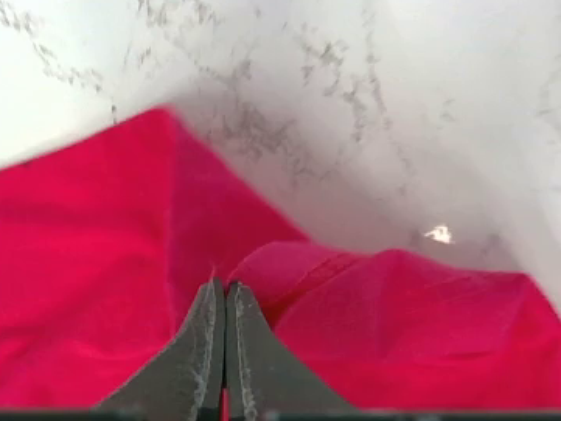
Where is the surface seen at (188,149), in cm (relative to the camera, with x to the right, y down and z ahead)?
(-4.1, -2.7, 27.0)

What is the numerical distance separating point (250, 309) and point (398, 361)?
15.1 centimetres

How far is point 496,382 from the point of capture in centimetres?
25.3

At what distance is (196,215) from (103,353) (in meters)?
0.082

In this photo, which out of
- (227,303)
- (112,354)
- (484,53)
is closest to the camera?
(227,303)

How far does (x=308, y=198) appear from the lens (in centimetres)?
26.7

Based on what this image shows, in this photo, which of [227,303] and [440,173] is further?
[440,173]

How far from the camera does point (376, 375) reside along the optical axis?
0.843 feet

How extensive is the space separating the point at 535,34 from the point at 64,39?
205 millimetres

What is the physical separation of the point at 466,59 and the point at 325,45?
58 millimetres

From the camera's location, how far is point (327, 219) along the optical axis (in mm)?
267

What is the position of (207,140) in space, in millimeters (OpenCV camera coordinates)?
(-33, -31, 272)

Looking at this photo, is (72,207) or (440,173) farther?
(72,207)

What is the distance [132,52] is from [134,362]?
0.471 ft

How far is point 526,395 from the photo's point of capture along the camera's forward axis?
25.0 cm

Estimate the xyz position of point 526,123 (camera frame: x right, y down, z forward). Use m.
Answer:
(0.099, -0.035, 0.253)

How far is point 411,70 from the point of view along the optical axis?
0.258 m

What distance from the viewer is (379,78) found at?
260 mm

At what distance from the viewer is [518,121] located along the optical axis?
25.3 centimetres

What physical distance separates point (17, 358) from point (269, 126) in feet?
0.548

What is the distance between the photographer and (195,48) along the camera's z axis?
0.270m

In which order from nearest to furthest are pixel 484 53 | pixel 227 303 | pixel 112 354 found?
pixel 227 303, pixel 484 53, pixel 112 354

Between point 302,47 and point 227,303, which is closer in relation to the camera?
point 227,303
